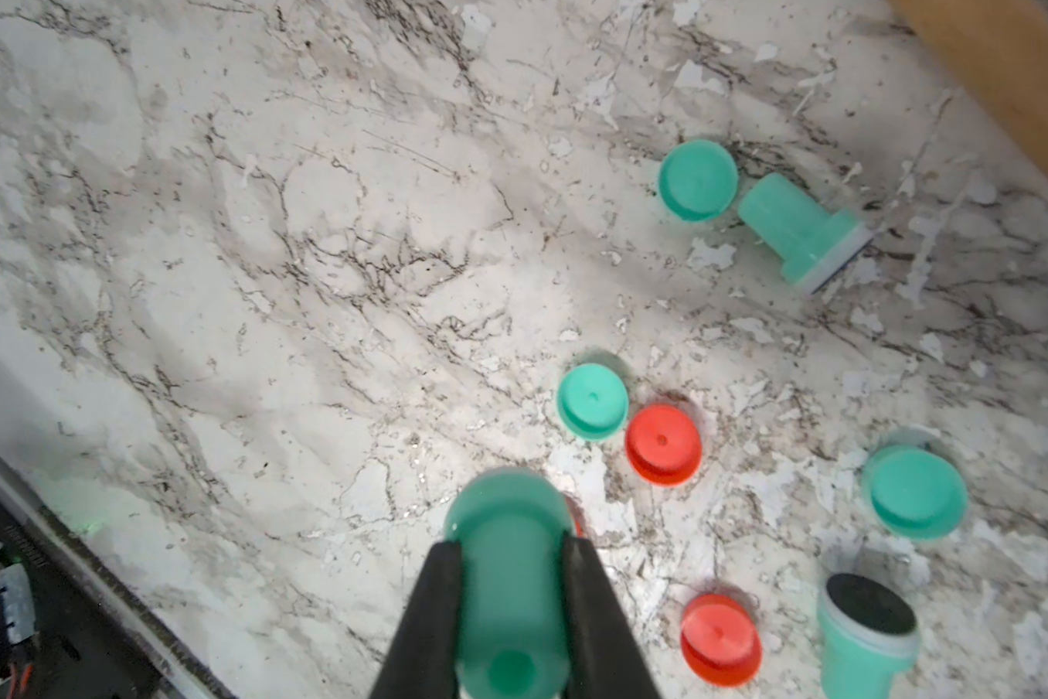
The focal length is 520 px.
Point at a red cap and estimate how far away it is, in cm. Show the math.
Pixel: (665, 450)
Edge pixels: (663, 404), (663, 485)
Span in pixels = 485 - 404 = 81 px
Physical span ~ 2.9 cm
Depth = focal length * physical span / span in pixels = 520 * 2.9 / 81 = 18.6 cm
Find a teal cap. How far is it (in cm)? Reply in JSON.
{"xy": [696, 173], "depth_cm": 18.6}
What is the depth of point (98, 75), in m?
0.270
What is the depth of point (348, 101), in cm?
22.9
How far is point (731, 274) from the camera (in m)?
0.186
